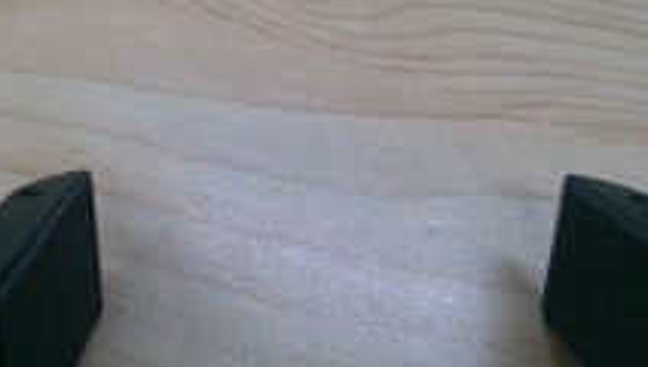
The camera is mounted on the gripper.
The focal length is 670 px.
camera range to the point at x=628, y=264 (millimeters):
78
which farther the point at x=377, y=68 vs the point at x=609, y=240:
point at x=377, y=68
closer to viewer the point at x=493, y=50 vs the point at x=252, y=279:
point at x=252, y=279
